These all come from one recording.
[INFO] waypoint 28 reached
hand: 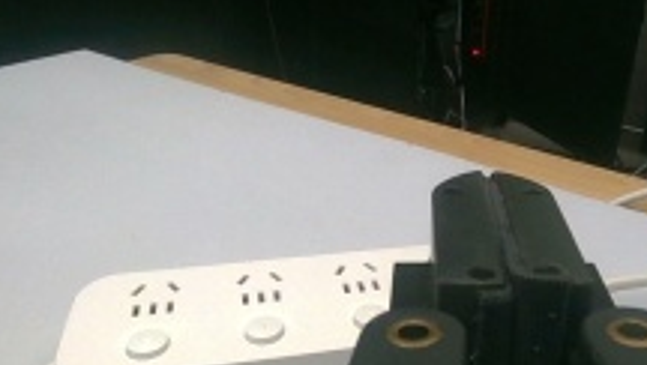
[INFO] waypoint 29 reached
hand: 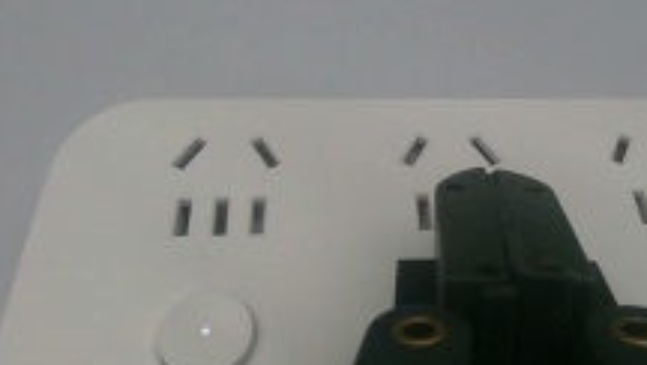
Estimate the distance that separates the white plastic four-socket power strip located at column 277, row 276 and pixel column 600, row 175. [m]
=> 0.065 metres.
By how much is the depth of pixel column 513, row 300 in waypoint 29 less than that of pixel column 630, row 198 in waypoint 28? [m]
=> 0.371 metres.
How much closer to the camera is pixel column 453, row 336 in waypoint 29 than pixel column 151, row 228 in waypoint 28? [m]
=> 0.320 metres.
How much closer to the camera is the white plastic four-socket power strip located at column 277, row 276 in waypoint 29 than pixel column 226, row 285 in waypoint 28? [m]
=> 0.174 metres.
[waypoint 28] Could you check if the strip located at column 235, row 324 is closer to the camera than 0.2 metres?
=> No.
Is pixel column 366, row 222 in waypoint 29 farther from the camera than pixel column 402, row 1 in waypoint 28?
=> No.
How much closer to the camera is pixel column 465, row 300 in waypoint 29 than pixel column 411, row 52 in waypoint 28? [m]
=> 1.615 metres.
